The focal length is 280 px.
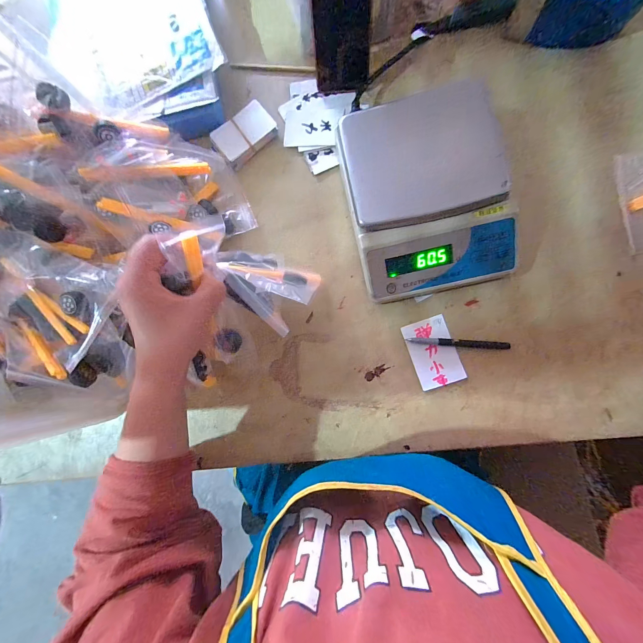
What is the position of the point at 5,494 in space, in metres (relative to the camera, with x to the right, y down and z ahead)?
(-1.447, 0.792, 1.305)

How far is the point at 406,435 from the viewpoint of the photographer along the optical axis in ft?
1.248

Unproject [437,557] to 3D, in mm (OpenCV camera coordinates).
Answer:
(85, 174, 210)

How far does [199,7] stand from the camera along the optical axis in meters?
0.422

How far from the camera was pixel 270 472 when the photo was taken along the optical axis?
20.08 inches

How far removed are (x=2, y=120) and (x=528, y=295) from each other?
0.713m

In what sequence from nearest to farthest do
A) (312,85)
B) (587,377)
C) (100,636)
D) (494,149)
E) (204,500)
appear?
(100,636) → (494,149) → (587,377) → (312,85) → (204,500)

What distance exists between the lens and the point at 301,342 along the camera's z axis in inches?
16.17

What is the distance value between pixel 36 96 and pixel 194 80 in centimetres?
19.2

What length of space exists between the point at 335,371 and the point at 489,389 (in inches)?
8.04

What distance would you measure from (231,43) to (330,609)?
0.742m

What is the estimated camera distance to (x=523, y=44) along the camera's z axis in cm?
41.0

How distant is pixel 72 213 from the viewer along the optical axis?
0.378m

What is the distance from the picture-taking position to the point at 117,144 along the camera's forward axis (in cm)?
37.5

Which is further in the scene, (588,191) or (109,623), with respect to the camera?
(588,191)

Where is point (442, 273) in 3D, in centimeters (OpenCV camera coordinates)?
(15.7, -6.2, 37.0)

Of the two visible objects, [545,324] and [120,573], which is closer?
[120,573]

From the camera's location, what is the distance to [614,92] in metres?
0.395

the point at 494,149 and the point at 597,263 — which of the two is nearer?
the point at 494,149

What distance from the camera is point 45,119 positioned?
35.0cm

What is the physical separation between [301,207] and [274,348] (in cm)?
21.9

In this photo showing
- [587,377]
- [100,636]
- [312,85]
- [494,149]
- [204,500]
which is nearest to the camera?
[100,636]

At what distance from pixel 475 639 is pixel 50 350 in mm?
488
